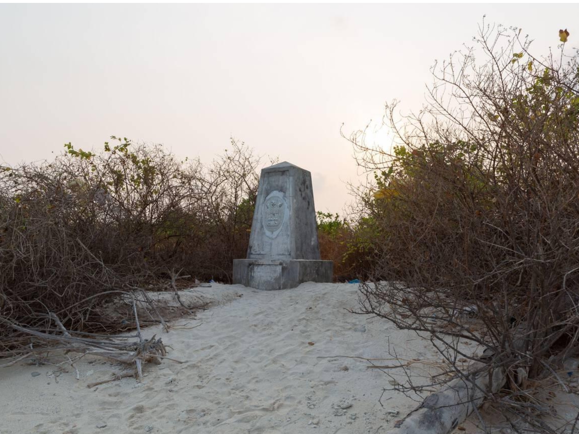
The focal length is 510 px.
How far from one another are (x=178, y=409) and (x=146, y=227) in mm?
6194

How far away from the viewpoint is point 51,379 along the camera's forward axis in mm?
5253

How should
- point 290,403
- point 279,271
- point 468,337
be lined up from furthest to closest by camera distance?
point 279,271
point 290,403
point 468,337

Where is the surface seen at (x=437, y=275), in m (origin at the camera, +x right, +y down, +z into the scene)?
(1.24, 0.49, 4.29)

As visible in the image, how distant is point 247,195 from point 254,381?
711 cm

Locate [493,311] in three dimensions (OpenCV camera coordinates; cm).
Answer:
(137, 64, 345)

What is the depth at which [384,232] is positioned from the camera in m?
8.14

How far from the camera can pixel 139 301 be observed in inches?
283

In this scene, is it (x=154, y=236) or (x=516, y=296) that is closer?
(x=516, y=296)

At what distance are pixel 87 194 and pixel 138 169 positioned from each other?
356 cm

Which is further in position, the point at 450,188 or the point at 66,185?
the point at 66,185

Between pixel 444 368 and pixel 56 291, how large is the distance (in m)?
4.61

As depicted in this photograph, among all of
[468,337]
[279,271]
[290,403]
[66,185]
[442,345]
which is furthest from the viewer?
[279,271]

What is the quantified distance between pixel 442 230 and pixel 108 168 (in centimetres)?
740

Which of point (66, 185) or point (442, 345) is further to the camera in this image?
point (66, 185)

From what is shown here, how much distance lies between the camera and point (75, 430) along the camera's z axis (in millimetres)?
4186

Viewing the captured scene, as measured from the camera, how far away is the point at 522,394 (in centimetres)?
346

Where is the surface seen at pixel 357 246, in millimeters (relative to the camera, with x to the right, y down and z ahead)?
(1417, 613, 10572)

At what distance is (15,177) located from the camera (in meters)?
6.35

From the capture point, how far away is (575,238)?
12.7 feet

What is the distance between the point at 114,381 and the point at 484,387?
3534mm

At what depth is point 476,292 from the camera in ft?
13.6

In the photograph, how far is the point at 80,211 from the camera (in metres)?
6.96
